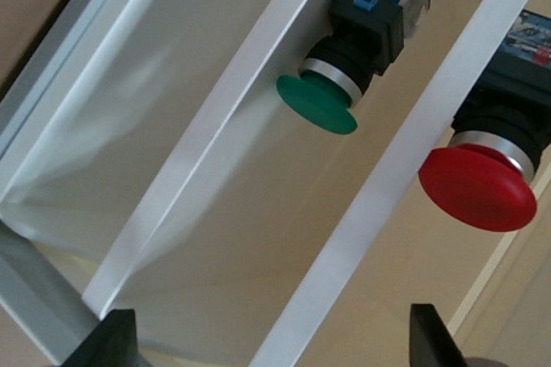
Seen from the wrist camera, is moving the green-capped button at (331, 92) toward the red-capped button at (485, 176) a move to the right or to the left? right
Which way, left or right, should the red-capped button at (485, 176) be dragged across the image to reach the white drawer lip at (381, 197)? left
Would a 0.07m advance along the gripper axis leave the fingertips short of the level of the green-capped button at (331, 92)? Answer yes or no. no
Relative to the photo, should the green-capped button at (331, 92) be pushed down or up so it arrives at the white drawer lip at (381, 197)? down
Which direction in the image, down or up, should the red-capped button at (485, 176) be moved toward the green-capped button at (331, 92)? up
